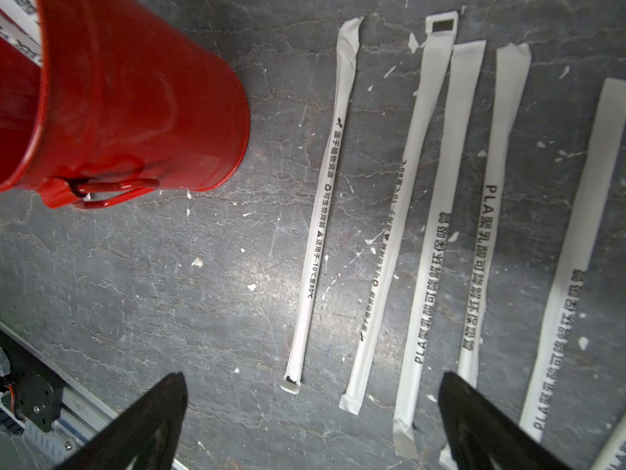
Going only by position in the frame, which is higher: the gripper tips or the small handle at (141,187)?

the small handle at (141,187)

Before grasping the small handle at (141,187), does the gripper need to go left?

yes

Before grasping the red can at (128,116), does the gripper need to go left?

yes

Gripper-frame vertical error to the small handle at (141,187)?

up by 5.2 cm

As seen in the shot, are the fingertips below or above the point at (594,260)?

below

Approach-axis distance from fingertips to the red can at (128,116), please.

5.0 cm

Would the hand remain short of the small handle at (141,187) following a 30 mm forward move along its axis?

yes

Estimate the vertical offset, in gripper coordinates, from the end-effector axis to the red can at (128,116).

up by 8.1 cm

